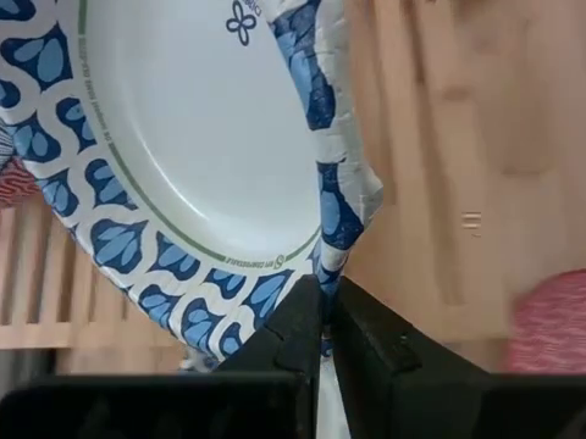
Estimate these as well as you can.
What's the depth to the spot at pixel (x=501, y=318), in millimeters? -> 187 millimeters
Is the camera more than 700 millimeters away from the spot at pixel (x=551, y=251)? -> No
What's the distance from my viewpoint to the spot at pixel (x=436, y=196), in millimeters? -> 209 millimeters
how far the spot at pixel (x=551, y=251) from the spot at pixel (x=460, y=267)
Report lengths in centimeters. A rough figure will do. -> 19 centimeters
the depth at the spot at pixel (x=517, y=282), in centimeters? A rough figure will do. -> 33 centimeters
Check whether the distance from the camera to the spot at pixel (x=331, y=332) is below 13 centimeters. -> Yes
